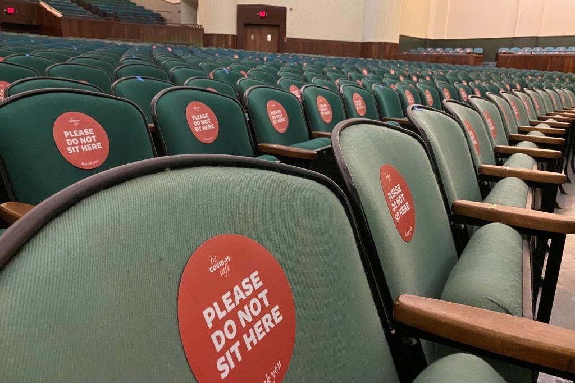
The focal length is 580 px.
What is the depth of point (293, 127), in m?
2.970
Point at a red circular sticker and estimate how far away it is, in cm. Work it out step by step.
Location: (398, 200)
Opposite edges: (386, 164), (410, 240)
Apparent span = √((410 - 386)² + (240 - 164)²) = 80 px
True span ≈ 16.7 cm
Distance from the camera = focal length × true span / apparent span = 580 × 16.7 / 80 = 121.1 cm
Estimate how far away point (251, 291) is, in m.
0.773
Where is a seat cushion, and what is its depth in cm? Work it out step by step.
Location: (489, 271)
Opposite edges: (477, 306), (506, 225)
Apparent span = √((506 - 477)² + (306 - 225)²) = 86 px
True span ≈ 18.9 cm
Distance from the camera = focal length × true span / apparent span = 580 × 18.9 / 86 = 127.5 cm
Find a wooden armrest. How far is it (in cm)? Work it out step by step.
Location: (523, 174)
Opposite edges: (479, 168), (566, 178)
Apparent span = √((566 - 479)² + (178 - 168)²) = 88 px
True span ≈ 31.2 cm
Distance from the camera = focal length × true span / apparent span = 580 × 31.2 / 88 = 205.6 cm
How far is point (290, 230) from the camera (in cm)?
85.4
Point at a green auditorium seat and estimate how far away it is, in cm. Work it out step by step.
Location: (189, 244)
Opposite edges: (0, 256), (567, 333)
Apparent span = √((567 - 0)² + (333 - 256)²) = 572 px
True span ≈ 71.6 cm
Distance from the camera = focal length × true span / apparent span = 580 × 71.6 / 572 = 72.6 cm
